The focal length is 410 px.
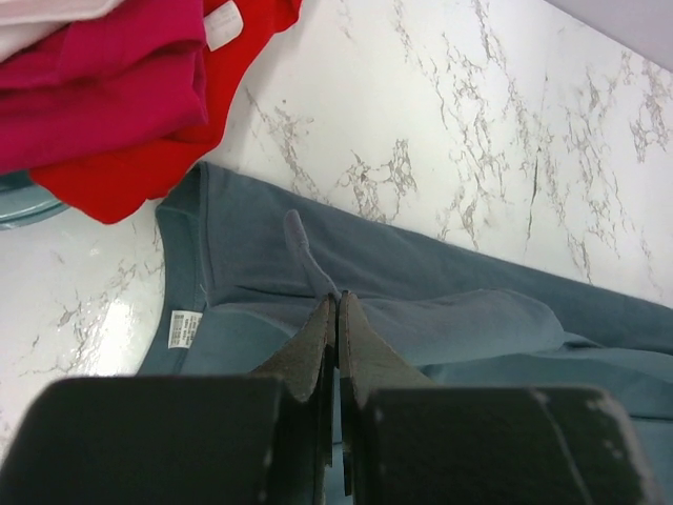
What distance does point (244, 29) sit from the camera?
0.238 m

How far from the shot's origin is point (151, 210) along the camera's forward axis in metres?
0.295

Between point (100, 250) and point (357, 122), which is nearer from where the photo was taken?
point (100, 250)

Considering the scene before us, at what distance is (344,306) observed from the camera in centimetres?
12.9

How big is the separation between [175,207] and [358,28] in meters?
0.228

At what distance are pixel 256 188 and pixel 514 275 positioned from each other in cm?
25.3

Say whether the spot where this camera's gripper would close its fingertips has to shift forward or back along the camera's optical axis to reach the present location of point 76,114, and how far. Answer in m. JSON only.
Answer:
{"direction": "forward", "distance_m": 0.030}

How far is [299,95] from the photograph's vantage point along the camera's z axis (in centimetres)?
34.2

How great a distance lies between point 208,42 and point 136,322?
18.8 centimetres

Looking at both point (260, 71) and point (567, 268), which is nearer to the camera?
point (260, 71)

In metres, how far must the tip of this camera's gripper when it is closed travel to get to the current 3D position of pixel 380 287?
0.192

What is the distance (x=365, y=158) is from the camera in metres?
0.357

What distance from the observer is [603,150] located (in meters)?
0.459

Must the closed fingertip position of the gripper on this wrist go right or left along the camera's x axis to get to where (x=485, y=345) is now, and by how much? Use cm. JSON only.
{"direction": "right", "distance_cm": 10.4}

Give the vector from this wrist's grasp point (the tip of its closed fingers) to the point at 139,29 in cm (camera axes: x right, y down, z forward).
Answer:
(-8.5, -11.5, 2.5)

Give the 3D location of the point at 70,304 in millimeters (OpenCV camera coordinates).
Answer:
(-181, 34, 271)

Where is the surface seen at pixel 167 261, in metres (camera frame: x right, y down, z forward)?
(-0.125, 0.005, 0.293)

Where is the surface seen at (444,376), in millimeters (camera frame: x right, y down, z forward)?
(85, 102, 343)

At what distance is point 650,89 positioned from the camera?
0.498m

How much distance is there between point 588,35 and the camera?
47.1cm

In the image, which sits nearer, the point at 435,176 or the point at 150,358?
the point at 150,358

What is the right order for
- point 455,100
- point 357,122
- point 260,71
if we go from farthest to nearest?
point 455,100
point 357,122
point 260,71

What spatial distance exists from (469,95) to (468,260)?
0.542 ft

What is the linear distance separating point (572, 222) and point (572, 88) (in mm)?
152

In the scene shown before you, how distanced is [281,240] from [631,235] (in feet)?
1.320

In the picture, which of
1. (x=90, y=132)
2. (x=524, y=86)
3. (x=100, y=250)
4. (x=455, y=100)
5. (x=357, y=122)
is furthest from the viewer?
(x=524, y=86)

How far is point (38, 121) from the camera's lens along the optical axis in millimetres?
180
